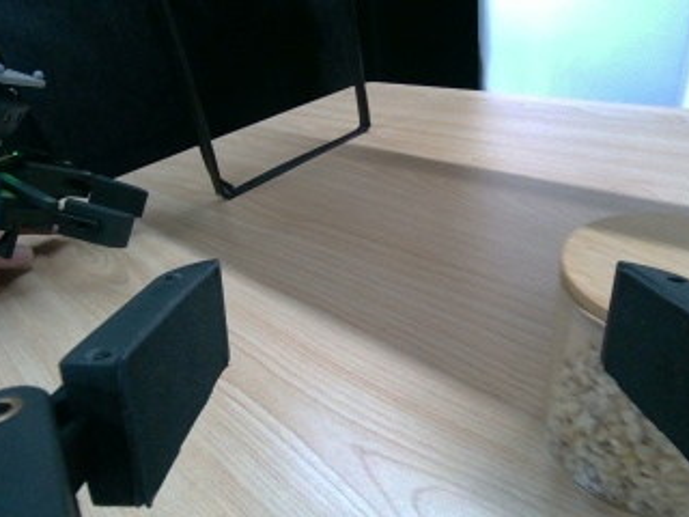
Would you say the light wooden table located at (479, 248) or the jar located at (597, 406) is farther from the camera?
light wooden table
What distance separates the point at (395, 126) from the camera in centimeters? Digits only.
54
How far does the camera sit from the point at (593, 179) in centimeters? Digits only.
36
How long would a straight line from the point at (31, 218) to the jar located at (597, 406) be in centimeters? Digits only.
31
Relative to the point at (655, 395), how far back does the point at (31, 218) sit in centimeters? Digits only.
20
The point at (326, 210) — depth in centimeters? Digits only.
38
How far does the camera sit from the point at (666, 173) in centimeters? Digits only.
35
Depth estimate for the point at (268, 365), please. Report lengths in centimeters. Digits only.
24
